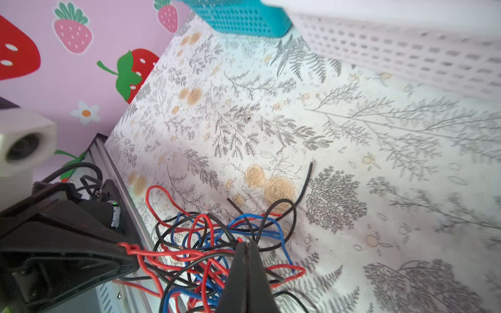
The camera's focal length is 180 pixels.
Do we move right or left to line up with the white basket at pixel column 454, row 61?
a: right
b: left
a
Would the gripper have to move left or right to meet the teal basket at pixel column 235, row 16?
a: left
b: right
a
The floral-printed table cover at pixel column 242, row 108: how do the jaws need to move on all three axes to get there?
left by 0.2 inches, up by 0.7 inches and forward by 8.9 inches
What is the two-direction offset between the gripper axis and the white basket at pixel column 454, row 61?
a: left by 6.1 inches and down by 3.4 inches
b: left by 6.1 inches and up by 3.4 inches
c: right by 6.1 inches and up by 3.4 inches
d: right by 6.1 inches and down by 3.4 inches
c
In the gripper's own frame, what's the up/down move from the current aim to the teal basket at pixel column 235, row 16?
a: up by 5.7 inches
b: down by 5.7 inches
a
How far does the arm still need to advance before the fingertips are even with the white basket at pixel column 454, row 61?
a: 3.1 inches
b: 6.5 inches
a
